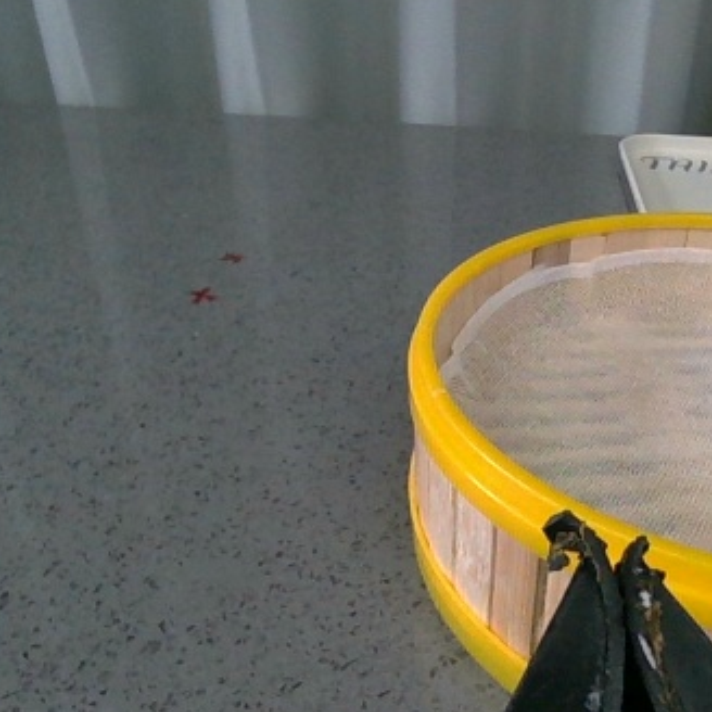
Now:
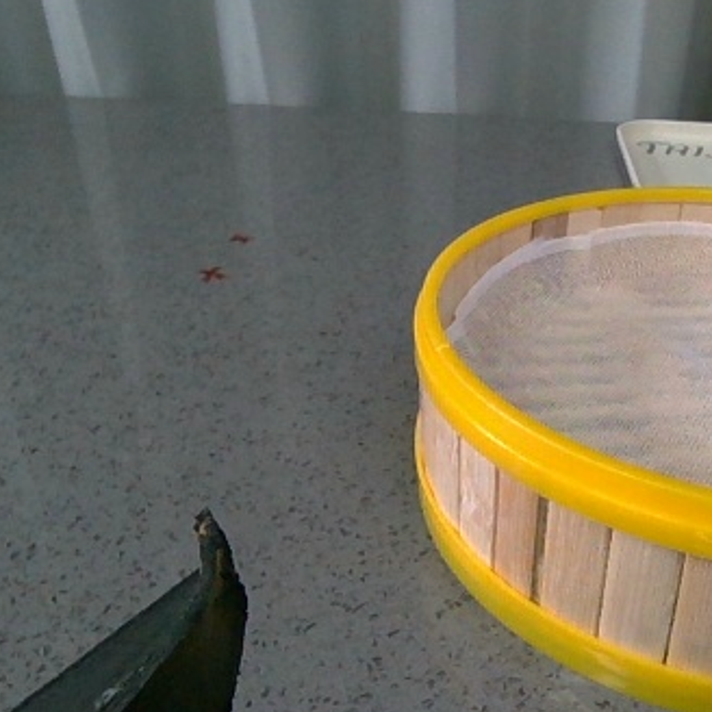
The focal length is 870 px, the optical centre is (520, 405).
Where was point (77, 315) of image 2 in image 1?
[61, 339]
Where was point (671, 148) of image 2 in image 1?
[675, 164]
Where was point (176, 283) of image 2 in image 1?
[165, 304]
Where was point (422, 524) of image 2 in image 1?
[415, 571]
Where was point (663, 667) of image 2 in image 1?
out of view
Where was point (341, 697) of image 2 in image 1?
out of view
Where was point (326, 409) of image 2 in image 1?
[317, 443]
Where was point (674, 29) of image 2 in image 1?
[678, 41]
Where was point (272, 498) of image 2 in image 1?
[259, 541]
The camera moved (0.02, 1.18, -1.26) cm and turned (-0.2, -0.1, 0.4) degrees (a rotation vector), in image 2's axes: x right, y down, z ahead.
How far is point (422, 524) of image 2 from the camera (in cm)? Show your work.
In image 1: (415, 571)
Lens distortion: small
Corrected for the turn = (415, 571) rotated by (0.2, 0.1, -0.4) degrees = (418, 569)
Parallax in y = 569 - 524 = 45 px
Pixels from centre = 569 - 405 = 164 px
Depth = (focal length * move down - pixels from centre * move ahead) / parallax = (870 * 1.18 - 164 * (-1.26)) / 45 = (1026.6 - (-206.64)) / 45 = 1233.24 / 45 = 27.4 cm
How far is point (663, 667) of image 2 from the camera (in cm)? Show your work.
In image 1: out of view, so can't triangulate
Estimated depth ≈ 21.0 cm
